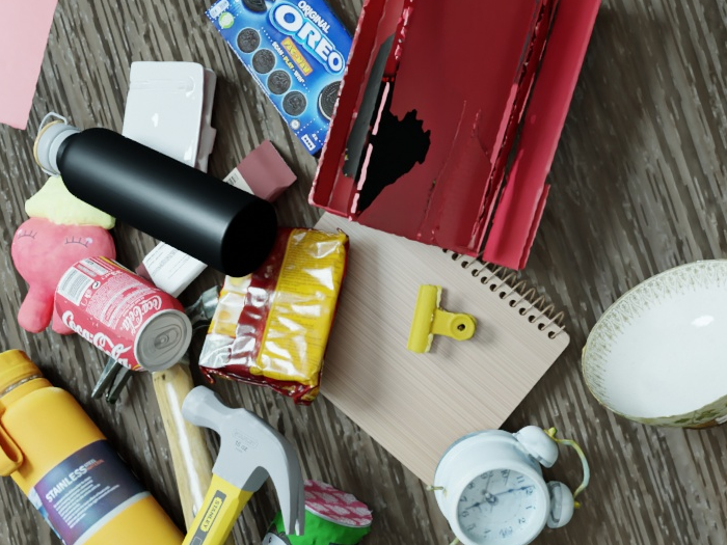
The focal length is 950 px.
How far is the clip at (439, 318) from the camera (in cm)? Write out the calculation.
Edges: (423, 284), (423, 353)
Actual size: about 5.2 cm
Apparent size = 353 - 284 = 69 px
Depth = focal length * actual size / apparent size = 950 * 5.2 / 69 = 71.6 cm
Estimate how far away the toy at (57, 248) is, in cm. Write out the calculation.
Edges: (59, 177), (59, 334)
Actual size: about 13.0 cm
Apparent size = 334 - 177 = 157 px
Depth = focal length * actual size / apparent size = 950 * 13.0 / 157 = 78.7 cm
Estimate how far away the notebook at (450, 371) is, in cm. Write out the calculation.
Edges: (315, 226), (523, 400)
Actual size: about 21.1 cm
Apparent size = sqrt((523 - 315)^2 + (400 - 226)^2) = 271 px
Depth = focal length * actual size / apparent size = 950 * 21.1 / 271 = 74.0 cm
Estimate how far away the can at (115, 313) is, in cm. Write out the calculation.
Edges: (63, 274), (184, 355)
Actual size: about 11.4 cm
Apparent size = sqrt((184 - 63)^2 + (355 - 274)^2) = 146 px
Depth = focal length * actual size / apparent size = 950 * 11.4 / 146 = 74.2 cm
